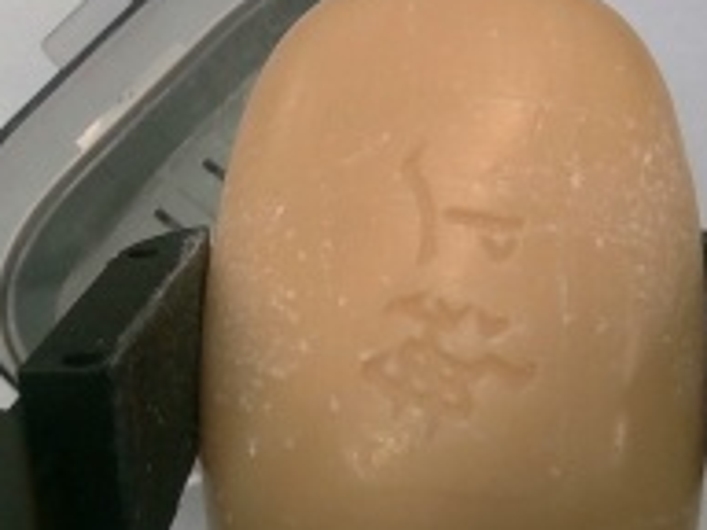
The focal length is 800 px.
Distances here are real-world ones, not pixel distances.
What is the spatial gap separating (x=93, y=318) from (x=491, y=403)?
0.041 meters

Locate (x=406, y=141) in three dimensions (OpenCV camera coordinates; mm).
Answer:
(6, -14, 90)

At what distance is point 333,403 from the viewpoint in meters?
0.083

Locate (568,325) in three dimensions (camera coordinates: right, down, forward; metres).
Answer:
(0.023, 0.006, 0.082)

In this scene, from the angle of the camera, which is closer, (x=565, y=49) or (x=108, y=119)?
(x=565, y=49)

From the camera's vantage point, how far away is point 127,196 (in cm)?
18.8

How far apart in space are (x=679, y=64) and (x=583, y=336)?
165 millimetres

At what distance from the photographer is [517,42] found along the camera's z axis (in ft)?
0.310

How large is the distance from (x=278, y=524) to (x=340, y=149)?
42 mm

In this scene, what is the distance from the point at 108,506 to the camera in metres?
0.076

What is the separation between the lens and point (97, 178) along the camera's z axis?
18.1 cm

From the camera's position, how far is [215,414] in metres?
0.093

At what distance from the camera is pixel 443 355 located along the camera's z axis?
0.081 m

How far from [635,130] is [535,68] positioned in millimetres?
14

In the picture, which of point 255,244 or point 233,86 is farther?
point 233,86

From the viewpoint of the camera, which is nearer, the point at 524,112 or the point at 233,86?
the point at 524,112

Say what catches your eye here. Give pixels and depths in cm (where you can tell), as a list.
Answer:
- soap (458,351): 8.1 cm
- clear dish (97,171)

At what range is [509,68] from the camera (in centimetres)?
9.2
